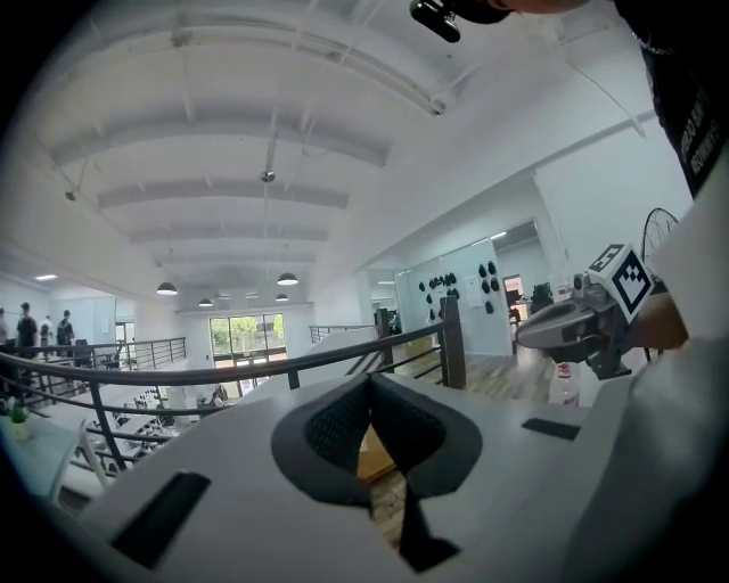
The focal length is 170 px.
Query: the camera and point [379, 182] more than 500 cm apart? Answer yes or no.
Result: no
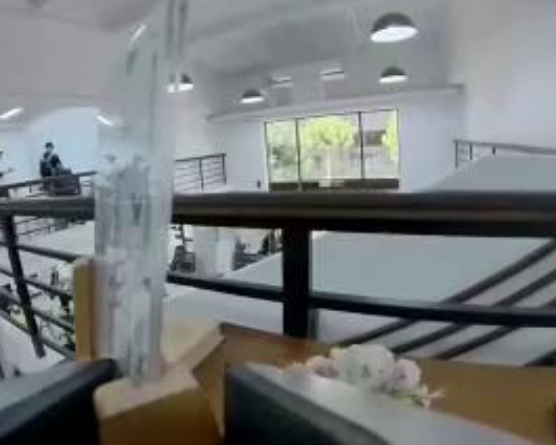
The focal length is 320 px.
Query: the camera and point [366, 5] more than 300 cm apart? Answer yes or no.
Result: yes
